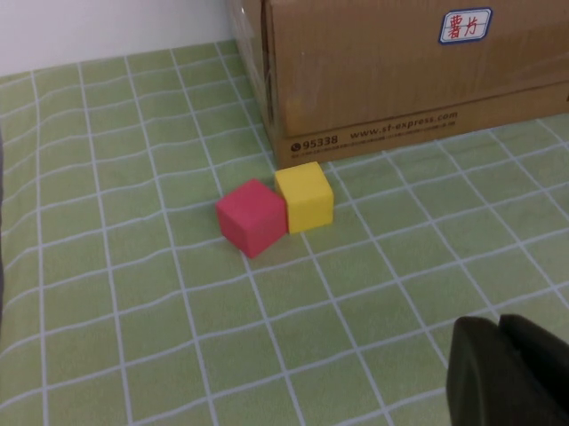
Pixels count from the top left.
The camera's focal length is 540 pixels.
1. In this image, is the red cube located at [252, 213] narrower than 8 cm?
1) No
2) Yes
2
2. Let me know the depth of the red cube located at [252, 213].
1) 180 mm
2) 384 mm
2
